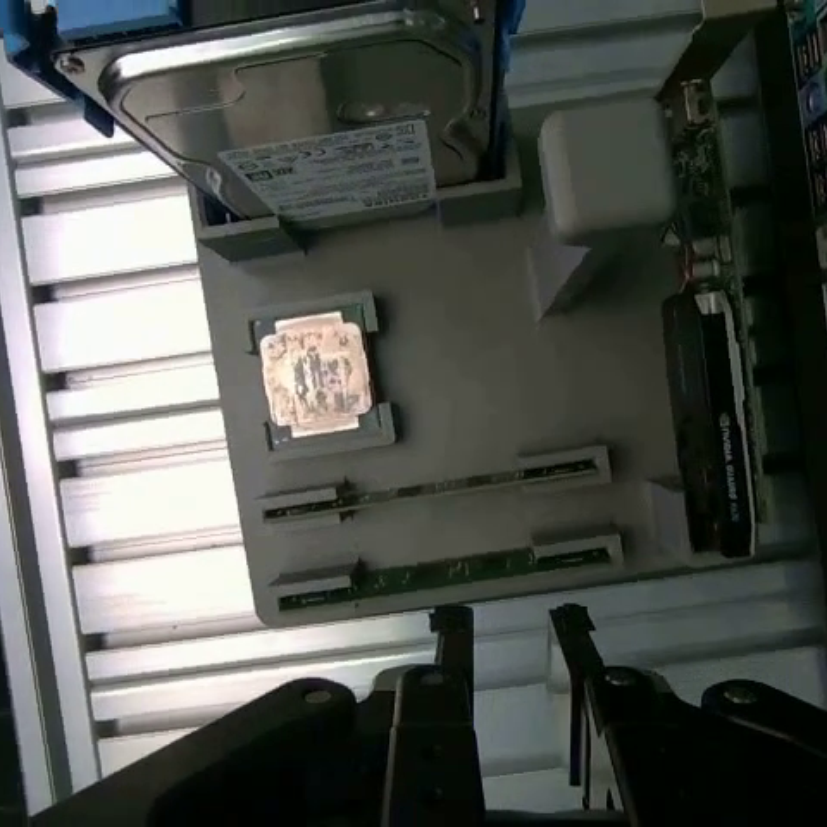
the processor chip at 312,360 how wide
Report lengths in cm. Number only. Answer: 4.3
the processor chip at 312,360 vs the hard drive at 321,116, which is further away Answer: processor chip
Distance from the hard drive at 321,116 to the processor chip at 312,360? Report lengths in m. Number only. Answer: 0.115
